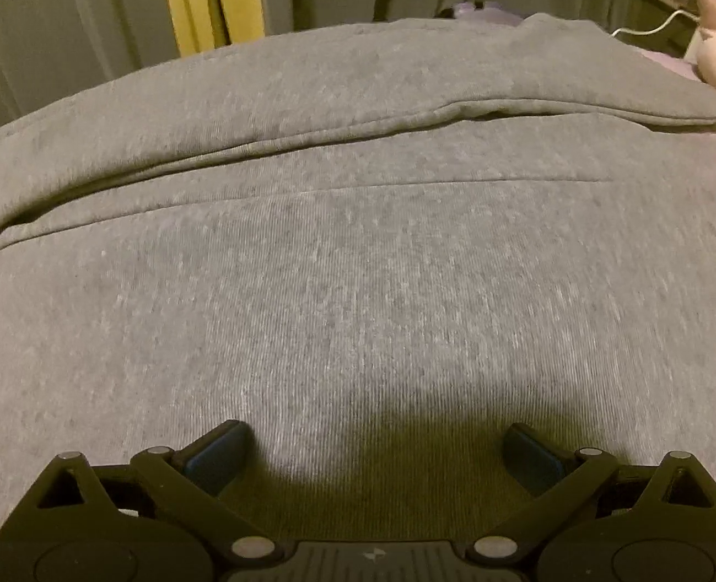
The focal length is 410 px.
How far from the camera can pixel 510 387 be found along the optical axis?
131mm

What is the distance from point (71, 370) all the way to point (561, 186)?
253 mm

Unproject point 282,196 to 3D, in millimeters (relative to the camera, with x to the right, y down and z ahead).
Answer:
(-37, -46, 193)

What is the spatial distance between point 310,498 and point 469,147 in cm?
18.2

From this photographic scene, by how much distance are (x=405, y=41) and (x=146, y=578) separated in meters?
0.36

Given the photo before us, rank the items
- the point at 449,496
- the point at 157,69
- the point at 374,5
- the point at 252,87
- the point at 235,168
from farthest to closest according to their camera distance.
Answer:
the point at 374,5 → the point at 157,69 → the point at 252,87 → the point at 235,168 → the point at 449,496

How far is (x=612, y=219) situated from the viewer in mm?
171

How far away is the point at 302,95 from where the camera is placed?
25.0cm

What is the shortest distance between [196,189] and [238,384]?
126mm

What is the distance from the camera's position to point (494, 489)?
119 millimetres

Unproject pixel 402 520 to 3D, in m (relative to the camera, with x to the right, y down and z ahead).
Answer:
(0.014, 0.073, 0.116)

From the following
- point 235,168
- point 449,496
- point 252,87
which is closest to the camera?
point 449,496

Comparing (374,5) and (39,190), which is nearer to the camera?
(39,190)

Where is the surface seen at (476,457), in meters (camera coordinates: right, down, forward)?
(0.039, 0.055, 0.123)

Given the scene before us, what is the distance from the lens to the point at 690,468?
6.4cm

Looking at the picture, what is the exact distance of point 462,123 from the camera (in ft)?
0.71

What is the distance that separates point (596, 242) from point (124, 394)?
21.5cm

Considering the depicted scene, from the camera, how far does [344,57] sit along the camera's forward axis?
0.929 feet

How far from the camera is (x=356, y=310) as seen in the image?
155mm

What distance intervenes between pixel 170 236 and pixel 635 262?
0.728 ft

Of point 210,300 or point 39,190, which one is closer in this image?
point 210,300

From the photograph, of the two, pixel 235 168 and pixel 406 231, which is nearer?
pixel 406 231

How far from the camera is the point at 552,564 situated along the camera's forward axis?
1.78 inches
